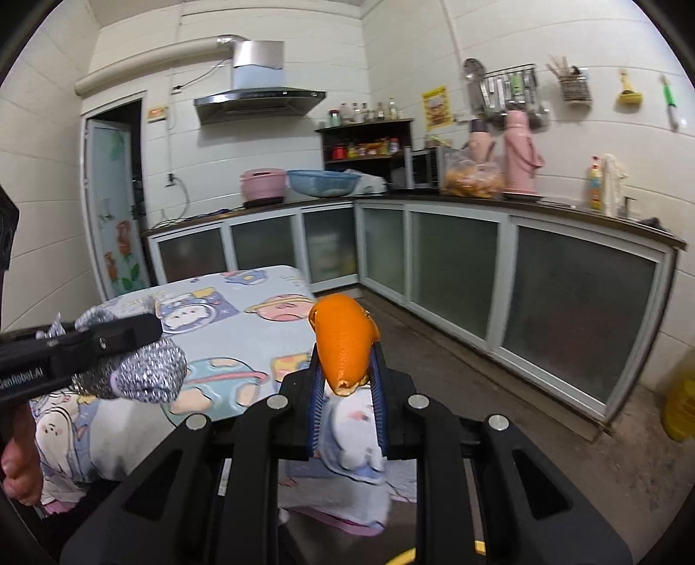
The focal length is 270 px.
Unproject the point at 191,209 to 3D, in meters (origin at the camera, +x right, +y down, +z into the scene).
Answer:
(-1.249, -0.594, 1.821)

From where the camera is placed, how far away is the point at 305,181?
67.70 inches

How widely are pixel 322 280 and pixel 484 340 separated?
1211 mm

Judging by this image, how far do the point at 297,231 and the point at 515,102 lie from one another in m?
1.578

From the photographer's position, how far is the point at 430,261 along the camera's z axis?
127.7 centimetres

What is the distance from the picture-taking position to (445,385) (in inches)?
41.28

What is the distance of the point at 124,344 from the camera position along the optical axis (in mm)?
100

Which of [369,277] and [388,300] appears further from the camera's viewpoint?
[369,277]

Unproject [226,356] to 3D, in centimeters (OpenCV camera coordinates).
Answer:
(-21.8, 13.2, 43.7)

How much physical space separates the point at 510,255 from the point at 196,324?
1013 millimetres

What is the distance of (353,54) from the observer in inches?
77.73

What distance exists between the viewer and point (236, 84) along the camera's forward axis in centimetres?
139.7

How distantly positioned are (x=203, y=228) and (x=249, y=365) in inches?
52.02

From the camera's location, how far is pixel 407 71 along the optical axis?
64.81 inches

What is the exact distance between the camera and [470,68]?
1134 millimetres

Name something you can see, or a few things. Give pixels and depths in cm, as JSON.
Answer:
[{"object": "L-shaped kitchen counter", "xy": [478, 202], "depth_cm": 91.4}, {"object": "blue basin", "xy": [324, 181], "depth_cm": 166.9}, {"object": "netting", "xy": [143, 370], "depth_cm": 10.0}]

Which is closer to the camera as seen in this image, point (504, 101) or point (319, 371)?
point (319, 371)

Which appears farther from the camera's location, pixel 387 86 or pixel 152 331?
pixel 387 86
